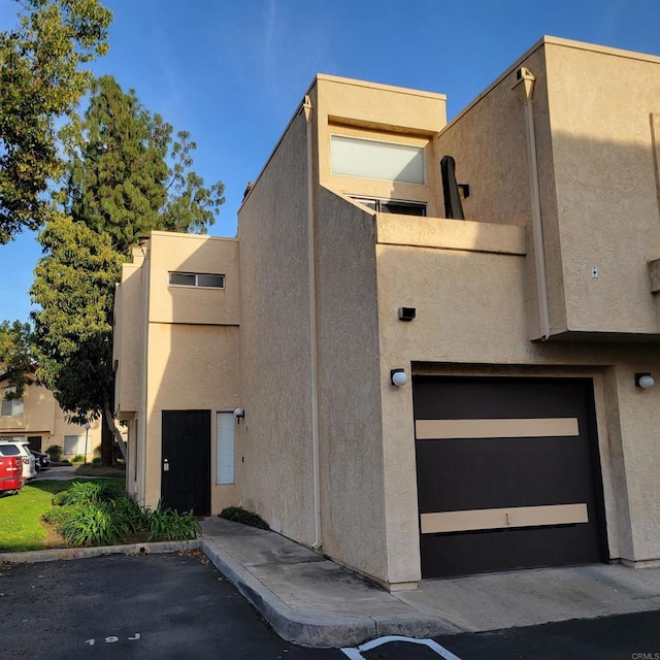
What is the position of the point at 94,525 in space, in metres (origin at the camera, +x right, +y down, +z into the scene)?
(-3.98, 3.30, 10.09)

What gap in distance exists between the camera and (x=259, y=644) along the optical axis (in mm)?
5387

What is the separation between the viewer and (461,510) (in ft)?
24.3

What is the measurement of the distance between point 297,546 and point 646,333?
19.5 feet

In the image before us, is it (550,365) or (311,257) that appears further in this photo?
(311,257)

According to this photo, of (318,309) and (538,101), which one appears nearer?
(538,101)

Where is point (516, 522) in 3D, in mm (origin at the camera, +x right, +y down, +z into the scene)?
(2355, 2433, 7570)

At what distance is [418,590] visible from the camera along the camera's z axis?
21.8 ft

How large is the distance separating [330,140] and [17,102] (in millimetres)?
5494

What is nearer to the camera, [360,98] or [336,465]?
[336,465]

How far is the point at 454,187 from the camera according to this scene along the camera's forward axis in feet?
28.5

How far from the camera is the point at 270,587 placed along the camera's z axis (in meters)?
6.85

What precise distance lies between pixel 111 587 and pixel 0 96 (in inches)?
327

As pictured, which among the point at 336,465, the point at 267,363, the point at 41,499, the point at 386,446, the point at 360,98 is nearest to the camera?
the point at 386,446

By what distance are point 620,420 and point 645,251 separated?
2.18m

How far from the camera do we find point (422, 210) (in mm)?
10352

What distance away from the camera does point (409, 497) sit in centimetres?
678

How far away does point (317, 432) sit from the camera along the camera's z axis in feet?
29.6

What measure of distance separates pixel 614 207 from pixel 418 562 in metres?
4.81

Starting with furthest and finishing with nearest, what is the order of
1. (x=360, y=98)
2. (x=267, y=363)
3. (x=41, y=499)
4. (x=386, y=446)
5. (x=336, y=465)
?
(x=41, y=499) > (x=267, y=363) > (x=360, y=98) > (x=336, y=465) > (x=386, y=446)

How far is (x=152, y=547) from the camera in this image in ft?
32.0

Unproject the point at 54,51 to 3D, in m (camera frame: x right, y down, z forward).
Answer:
(-4.94, -5.00, 10.72)

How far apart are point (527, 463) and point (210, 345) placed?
893 cm
